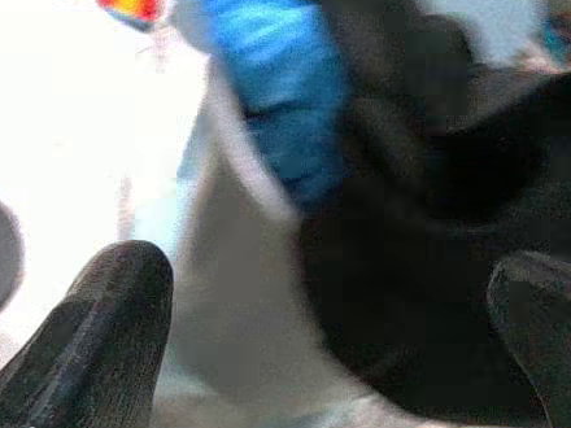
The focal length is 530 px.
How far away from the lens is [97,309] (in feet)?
0.235

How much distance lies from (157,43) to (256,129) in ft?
3.450

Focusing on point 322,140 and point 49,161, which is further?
point 49,161

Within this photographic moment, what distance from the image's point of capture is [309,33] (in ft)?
1.050

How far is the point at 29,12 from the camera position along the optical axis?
114.6cm

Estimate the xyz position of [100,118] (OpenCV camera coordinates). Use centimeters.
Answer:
(-36.6, -18.8, 106.5)

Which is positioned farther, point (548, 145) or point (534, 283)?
point (548, 145)

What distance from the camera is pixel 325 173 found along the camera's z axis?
0.999 feet

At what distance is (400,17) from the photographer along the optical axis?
11.22 inches

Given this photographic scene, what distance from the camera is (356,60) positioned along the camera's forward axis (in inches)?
10.92

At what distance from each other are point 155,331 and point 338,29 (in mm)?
243

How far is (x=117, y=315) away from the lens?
73 mm

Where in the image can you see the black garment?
[496, 254]

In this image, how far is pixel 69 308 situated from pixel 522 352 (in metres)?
0.076

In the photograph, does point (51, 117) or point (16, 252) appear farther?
point (51, 117)

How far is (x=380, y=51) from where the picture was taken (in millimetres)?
277

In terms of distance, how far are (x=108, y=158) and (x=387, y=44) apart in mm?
830

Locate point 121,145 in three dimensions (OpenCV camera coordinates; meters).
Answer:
(-0.320, -0.131, 1.045)
